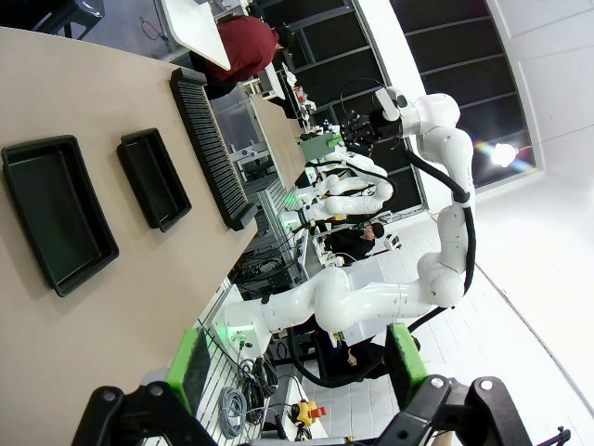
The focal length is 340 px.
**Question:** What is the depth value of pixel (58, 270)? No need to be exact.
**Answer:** 1 foot

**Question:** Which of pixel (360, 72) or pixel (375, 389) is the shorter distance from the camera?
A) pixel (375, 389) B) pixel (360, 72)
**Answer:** A) pixel (375, 389)

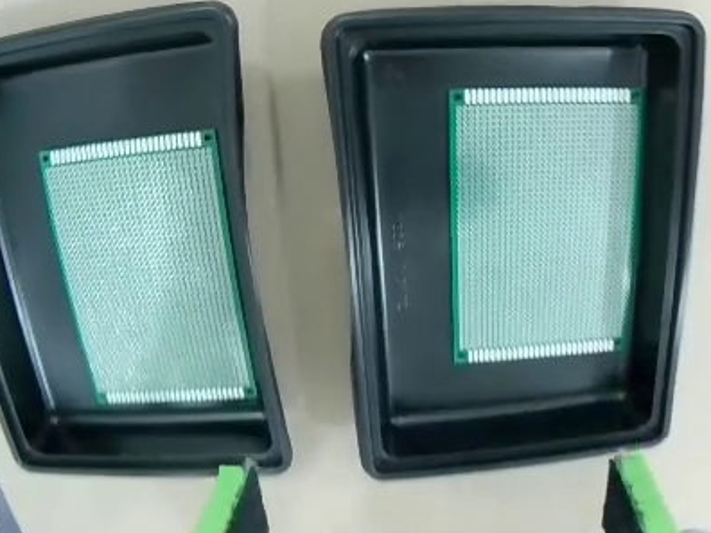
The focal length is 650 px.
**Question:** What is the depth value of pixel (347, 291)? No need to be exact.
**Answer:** 1 foot

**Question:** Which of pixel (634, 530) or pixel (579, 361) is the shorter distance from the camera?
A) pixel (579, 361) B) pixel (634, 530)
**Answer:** B) pixel (634, 530)

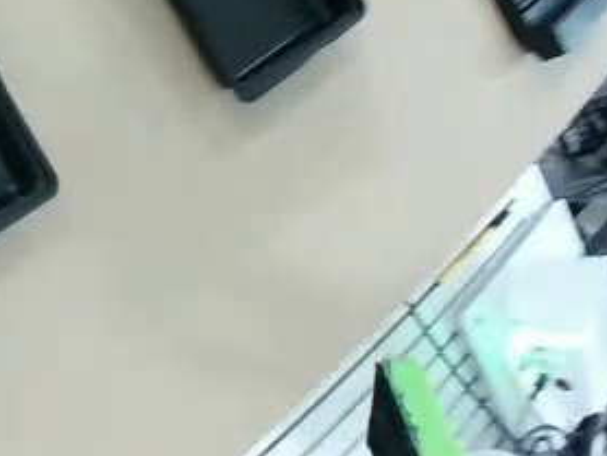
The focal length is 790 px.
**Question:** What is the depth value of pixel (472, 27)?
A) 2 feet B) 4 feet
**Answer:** A) 2 feet

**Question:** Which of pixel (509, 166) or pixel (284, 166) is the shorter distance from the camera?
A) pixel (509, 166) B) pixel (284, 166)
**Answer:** B) pixel (284, 166)

